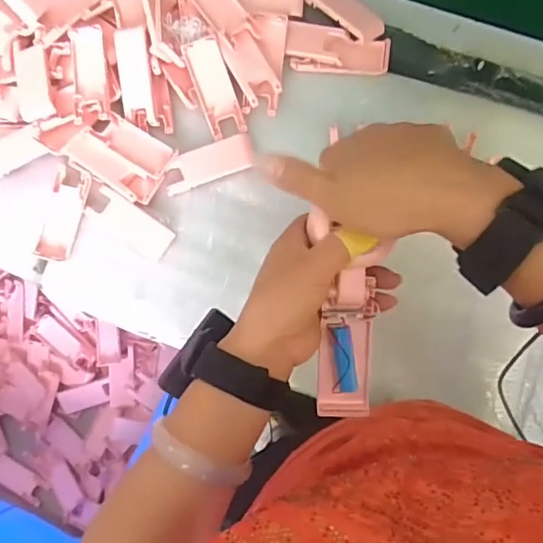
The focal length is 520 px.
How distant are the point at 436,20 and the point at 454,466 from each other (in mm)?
506

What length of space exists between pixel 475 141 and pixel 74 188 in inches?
17.03

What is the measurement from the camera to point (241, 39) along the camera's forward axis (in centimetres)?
55.9

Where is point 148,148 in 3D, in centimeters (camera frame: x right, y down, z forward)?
(-13.5, -13.4, 56.8)

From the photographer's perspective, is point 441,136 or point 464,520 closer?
point 464,520

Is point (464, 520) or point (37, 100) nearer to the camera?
point (464, 520)

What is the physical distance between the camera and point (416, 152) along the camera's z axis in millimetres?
306

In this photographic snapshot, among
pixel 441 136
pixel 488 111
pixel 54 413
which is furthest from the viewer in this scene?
pixel 54 413

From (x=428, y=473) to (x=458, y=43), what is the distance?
49.7 centimetres

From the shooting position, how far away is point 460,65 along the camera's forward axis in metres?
0.58

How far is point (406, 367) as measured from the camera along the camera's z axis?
0.52 metres

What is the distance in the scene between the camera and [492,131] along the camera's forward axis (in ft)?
1.79

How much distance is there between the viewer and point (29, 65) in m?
0.58

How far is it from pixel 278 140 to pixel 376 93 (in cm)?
11.6

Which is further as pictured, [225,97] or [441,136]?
[225,97]

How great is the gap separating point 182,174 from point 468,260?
0.37m

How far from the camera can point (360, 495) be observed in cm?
27.2

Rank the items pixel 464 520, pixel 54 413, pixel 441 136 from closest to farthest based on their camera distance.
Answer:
pixel 464 520
pixel 441 136
pixel 54 413

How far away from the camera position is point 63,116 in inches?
22.47

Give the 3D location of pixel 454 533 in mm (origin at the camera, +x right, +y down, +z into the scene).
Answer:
(84, 120, 240)

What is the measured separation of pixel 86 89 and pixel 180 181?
144 millimetres

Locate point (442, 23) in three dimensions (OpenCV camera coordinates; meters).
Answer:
(0.191, -0.277, 0.593)

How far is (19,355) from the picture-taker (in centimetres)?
82.6
